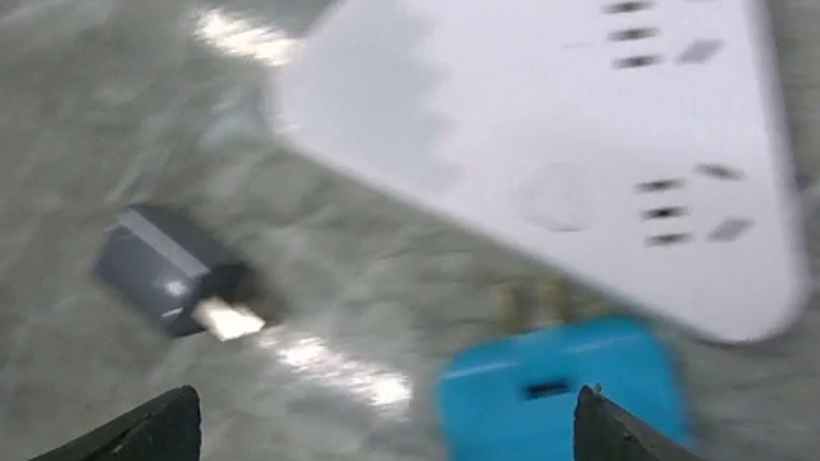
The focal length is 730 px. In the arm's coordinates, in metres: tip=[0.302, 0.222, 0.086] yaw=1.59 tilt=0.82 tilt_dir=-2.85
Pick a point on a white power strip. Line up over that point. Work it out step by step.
White power strip: at (580, 67)
Where the gripper would land: (450, 367)
Offset right in the picture ≈ 0.035 m
Offset up in the picture ≈ 0.074 m
Picture right, in the arm's axes = (cos(yaw), sin(yaw)) = (cos(1.59), sin(1.59)) = (-0.019, 1.000)
Picture up, in the arm's axes = (-sin(yaw), cos(yaw)) = (-1.000, -0.019)
Move = offset right * picture right + offset up * picture up = 0.035 * (-0.019, 1.000) + 0.074 * (-1.000, -0.019) = (-0.075, 0.034) m
Goal = tip + move = (0.302, 0.222) + (-0.075, 0.034) = (0.227, 0.256) m
Distance to move = sqrt((-0.075)^2 + 0.034^2) = 0.082 m
Already lined up (within 0.02 m)? 0.082 >= 0.02, so no
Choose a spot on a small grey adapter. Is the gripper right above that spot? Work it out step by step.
Small grey adapter: at (167, 263)
Where the gripper would land: (450, 367)
Offset right in the picture ≈ -0.080 m
Offset up in the picture ≈ 0.029 m
Picture right, in the arm's axes = (cos(yaw), sin(yaw)) = (cos(1.59), sin(1.59)) = (-0.019, 1.000)
Picture up, in the arm's axes = (-sin(yaw), cos(yaw)) = (-1.000, -0.019)
Move = offset right * picture right + offset up * picture up = -0.080 * (-0.019, 1.000) + 0.029 * (-1.000, -0.019) = (-0.027, -0.081) m
Goal = tip + move = (0.302, 0.222) + (-0.027, -0.081) = (0.275, 0.141) m
Distance to move = sqrt((-0.027)^2 + (-0.081)^2) = 0.085 m
Lined up (within 0.02 m)? 0.085 >= 0.02, so no
